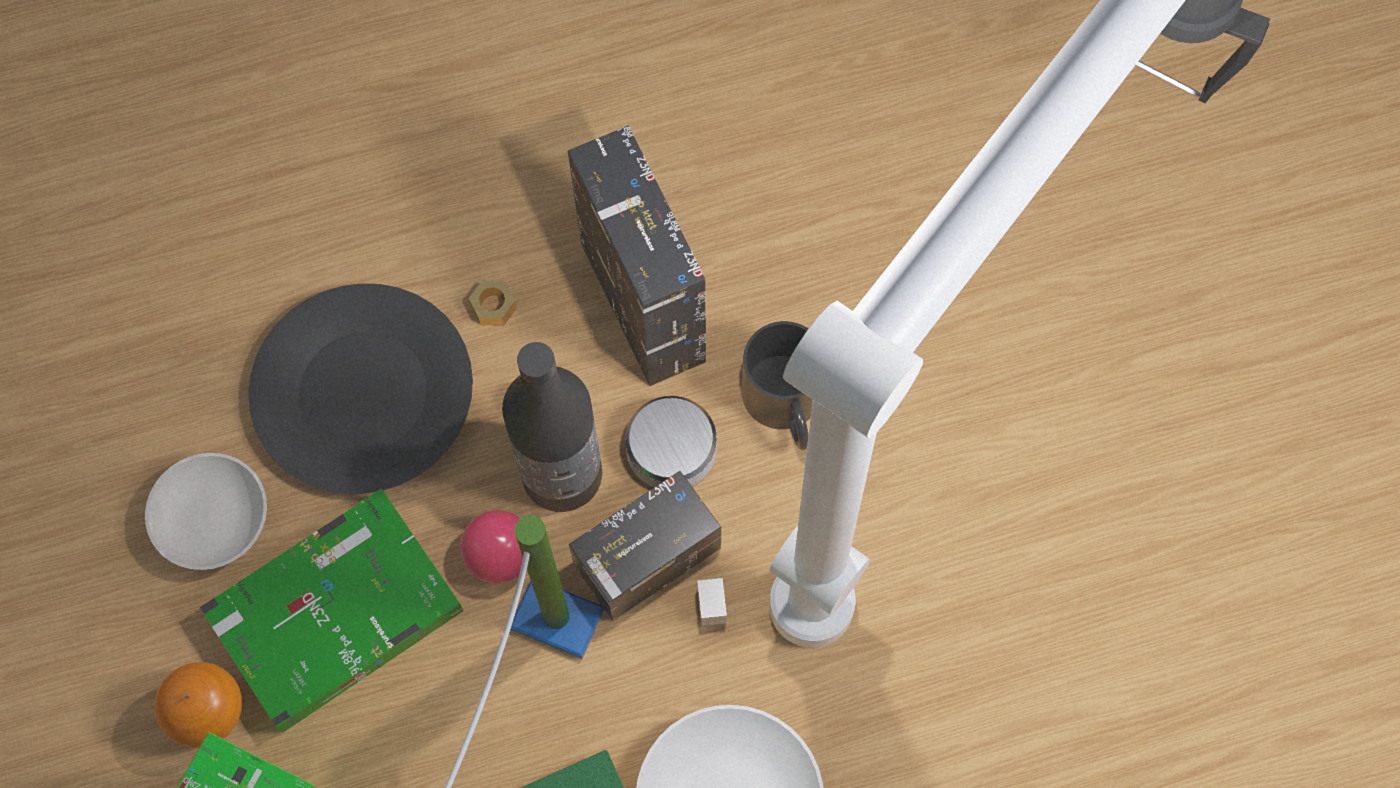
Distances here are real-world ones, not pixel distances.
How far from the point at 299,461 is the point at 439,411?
0.138 meters

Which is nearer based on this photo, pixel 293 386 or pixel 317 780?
pixel 317 780

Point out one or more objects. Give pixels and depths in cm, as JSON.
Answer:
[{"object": "can", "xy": [671, 440], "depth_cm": 184.3}, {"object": "block", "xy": [712, 602], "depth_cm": 179.5}]

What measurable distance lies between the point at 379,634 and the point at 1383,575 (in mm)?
918

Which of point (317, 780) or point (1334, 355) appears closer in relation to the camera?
point (317, 780)

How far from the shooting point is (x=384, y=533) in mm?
1820

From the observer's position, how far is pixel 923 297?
47.99 inches

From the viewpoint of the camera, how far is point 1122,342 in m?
1.912

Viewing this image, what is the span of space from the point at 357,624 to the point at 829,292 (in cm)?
54.8

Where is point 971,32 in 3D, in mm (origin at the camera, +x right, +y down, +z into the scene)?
(276, -367, 2027)

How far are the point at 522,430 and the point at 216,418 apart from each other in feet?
1.239

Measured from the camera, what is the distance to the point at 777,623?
5.884 ft

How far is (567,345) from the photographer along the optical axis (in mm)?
1913

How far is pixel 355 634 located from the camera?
1.788 metres

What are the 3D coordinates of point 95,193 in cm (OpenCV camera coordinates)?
(-59.7, -19.8, 197.0)

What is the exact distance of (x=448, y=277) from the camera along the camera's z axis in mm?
1938

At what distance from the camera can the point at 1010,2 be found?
2.038 metres
